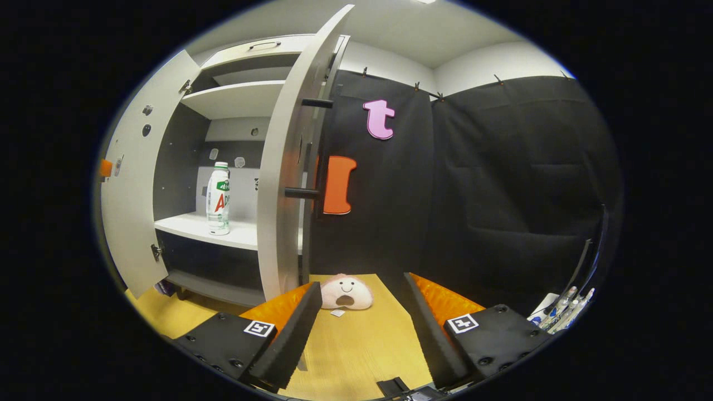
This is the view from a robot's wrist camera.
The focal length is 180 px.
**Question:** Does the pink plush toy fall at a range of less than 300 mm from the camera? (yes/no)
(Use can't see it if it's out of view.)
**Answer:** No.

